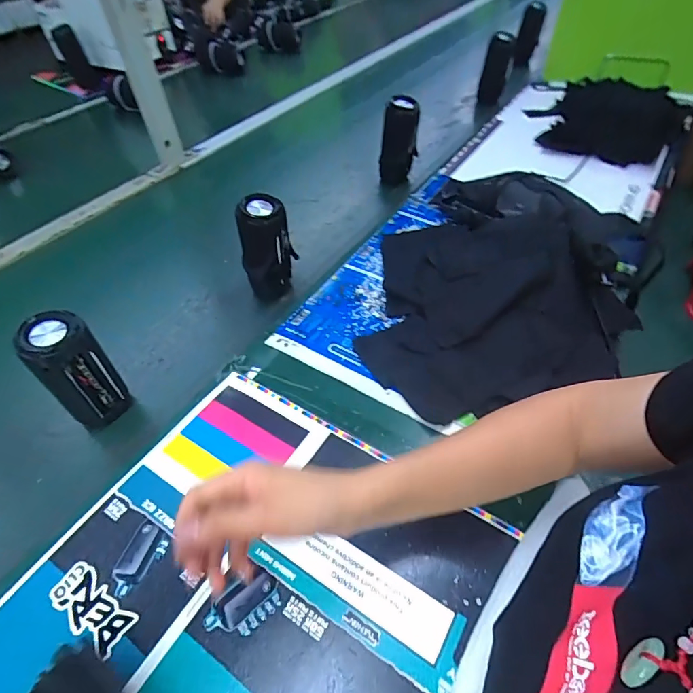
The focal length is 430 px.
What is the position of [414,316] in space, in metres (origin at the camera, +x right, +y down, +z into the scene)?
(0.092, -0.041, 0.583)

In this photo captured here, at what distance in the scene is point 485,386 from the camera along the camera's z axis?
0.497 meters

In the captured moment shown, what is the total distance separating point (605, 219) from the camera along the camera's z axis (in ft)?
2.203

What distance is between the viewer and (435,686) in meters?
0.330

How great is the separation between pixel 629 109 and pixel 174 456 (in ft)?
3.650

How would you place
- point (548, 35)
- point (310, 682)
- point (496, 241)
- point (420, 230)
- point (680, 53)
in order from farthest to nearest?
point (548, 35) > point (680, 53) > point (420, 230) > point (496, 241) > point (310, 682)

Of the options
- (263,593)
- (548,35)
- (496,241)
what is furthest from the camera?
(548,35)

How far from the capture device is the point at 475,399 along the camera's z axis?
0.490 m

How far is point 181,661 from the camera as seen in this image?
348mm

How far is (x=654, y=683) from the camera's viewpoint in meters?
0.159

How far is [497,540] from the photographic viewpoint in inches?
15.65

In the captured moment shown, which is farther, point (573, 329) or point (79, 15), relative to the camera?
point (79, 15)

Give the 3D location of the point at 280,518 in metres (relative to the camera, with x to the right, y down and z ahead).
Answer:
(-0.047, 0.123, 0.306)

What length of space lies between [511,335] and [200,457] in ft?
1.280

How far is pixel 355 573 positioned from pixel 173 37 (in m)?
1.384

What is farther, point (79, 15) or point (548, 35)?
point (548, 35)

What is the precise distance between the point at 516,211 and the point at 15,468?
0.770 m

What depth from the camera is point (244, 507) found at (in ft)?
1.011

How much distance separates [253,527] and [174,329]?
0.378 m

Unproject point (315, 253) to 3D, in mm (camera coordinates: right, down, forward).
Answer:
(-52, -157, 717)

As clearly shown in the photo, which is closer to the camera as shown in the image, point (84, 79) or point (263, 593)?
point (263, 593)

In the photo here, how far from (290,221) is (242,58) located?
741 millimetres

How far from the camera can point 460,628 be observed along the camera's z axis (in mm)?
353
